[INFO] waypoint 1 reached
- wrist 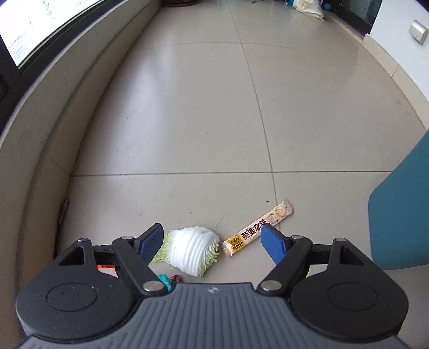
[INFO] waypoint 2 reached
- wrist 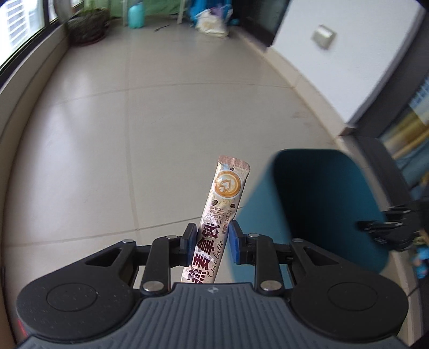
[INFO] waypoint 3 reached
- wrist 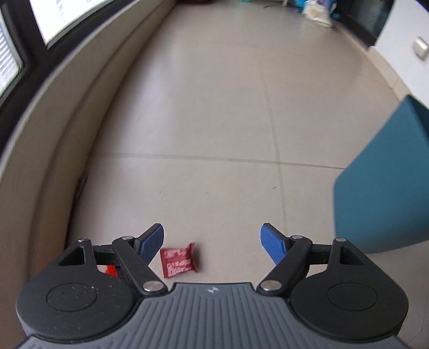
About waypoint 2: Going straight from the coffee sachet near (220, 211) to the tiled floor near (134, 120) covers 0.595 metres.
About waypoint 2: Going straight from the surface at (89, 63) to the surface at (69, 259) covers 0.965 metres.
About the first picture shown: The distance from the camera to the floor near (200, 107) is 0.478 metres.
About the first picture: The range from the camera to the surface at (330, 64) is 0.618 metres.
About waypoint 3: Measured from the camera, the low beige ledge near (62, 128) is 0.339 metres away.
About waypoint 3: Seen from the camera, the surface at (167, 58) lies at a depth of 0.632 metres.
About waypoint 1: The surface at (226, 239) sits 0.342 metres from the camera.
